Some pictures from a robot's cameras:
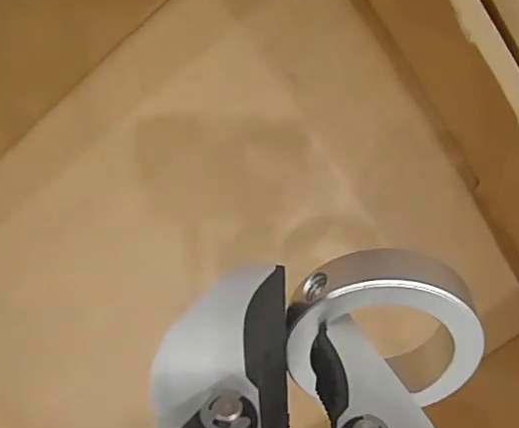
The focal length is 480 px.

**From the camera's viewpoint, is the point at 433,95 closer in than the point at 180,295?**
Yes

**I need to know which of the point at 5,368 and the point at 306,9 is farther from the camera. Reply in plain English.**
I think the point at 5,368.

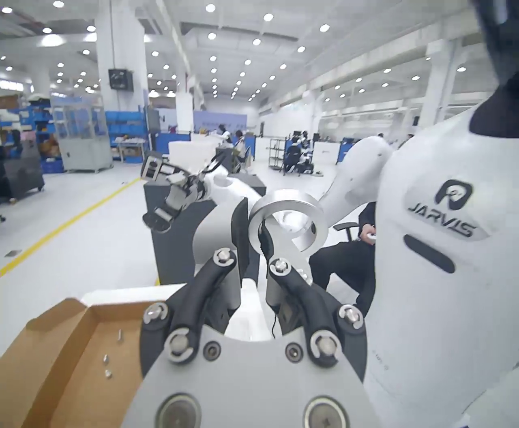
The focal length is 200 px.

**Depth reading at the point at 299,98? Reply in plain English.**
The depth is 674.2 cm.

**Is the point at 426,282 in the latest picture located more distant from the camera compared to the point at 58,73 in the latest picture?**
No

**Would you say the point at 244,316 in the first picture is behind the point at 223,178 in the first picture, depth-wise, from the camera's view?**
No

